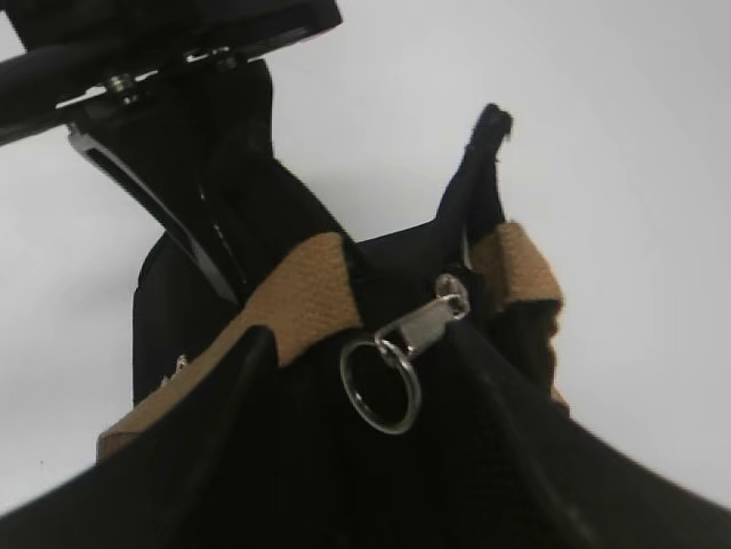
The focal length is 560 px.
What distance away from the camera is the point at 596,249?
388 millimetres

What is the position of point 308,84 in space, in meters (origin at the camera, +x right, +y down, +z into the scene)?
(-0.040, -0.116, 0.384)

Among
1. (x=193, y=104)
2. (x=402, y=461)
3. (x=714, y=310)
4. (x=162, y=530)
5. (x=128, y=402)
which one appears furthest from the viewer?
(x=714, y=310)

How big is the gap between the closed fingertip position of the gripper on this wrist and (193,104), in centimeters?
8.0

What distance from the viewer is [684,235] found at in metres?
0.415

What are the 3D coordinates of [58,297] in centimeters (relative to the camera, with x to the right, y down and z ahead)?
(-16.0, 2.3, 29.2)

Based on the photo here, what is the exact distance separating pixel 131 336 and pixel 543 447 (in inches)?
10.31

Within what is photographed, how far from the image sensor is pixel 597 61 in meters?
0.469

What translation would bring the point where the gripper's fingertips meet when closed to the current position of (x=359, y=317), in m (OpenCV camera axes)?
(-0.001, -0.012, 0.001)

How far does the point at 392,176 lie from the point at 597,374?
0.179m

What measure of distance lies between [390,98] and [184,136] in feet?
0.896

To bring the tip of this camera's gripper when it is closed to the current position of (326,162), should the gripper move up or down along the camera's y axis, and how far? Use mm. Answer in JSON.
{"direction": "up", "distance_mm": 84}

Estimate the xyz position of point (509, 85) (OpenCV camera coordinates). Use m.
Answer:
(0.109, -0.129, 0.431)

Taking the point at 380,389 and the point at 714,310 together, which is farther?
the point at 714,310

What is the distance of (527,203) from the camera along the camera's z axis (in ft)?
1.278

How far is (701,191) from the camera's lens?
0.437 meters

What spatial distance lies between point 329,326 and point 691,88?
49.0 centimetres

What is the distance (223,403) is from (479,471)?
4.4cm

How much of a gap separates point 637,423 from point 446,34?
306 millimetres

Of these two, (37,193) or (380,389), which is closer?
(380,389)

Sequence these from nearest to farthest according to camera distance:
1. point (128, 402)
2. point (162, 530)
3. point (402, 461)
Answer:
point (162, 530) → point (402, 461) → point (128, 402)

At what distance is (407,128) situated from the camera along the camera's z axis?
15.33 inches

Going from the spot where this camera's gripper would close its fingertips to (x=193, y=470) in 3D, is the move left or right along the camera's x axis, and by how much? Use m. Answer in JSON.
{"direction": "left", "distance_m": 0.020}

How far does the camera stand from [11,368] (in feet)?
0.896

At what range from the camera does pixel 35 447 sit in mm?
262

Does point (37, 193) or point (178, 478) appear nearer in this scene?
point (178, 478)

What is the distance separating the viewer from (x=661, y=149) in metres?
0.445
